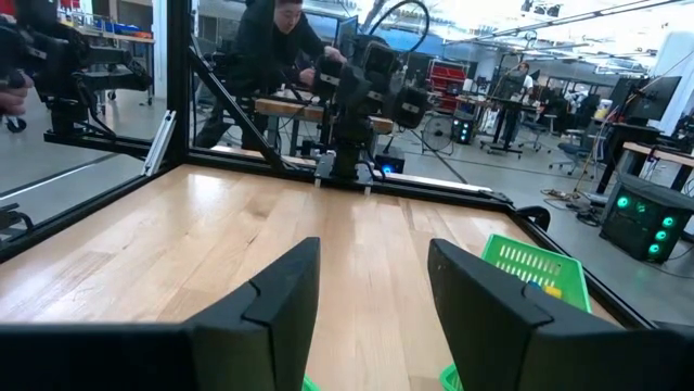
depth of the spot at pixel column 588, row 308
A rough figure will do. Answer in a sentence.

The estimated depth of the spot at pixel column 588, row 308 from the camera is 37 cm.

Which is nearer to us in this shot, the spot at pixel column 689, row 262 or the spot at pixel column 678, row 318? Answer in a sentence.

Between the spot at pixel column 689, row 262 and the spot at pixel column 678, row 318, the one that comes first in depth is the spot at pixel column 678, row 318.

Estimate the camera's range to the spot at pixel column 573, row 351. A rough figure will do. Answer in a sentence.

The camera is separated from the spot at pixel column 573, row 351 by 5 cm.

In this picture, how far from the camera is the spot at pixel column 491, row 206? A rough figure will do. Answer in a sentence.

The spot at pixel column 491, row 206 sits 77 cm from the camera.

